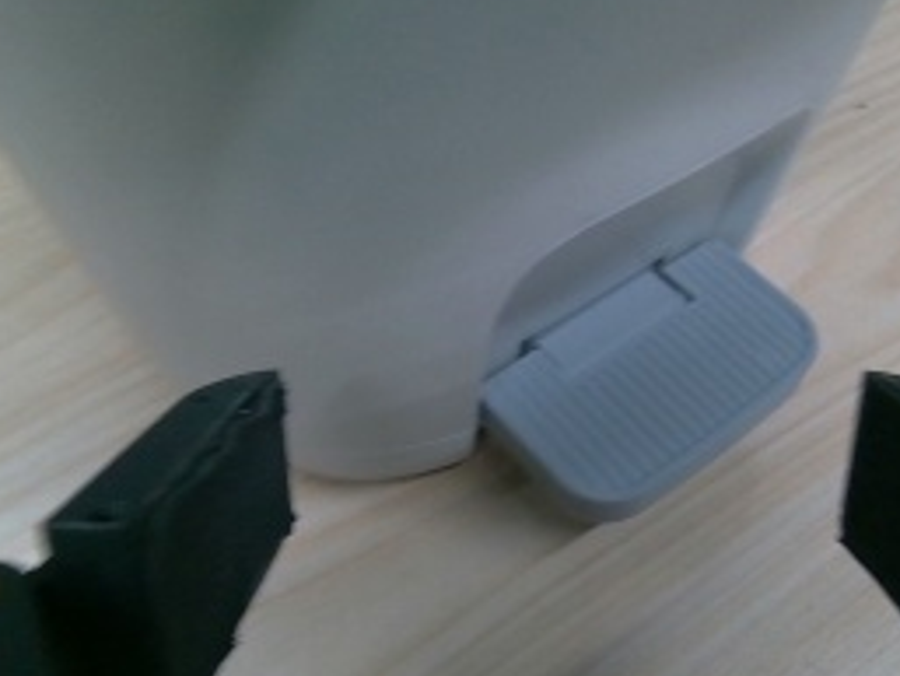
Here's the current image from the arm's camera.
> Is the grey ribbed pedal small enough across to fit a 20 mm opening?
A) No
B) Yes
A) No
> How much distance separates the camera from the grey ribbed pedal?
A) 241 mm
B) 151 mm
B) 151 mm
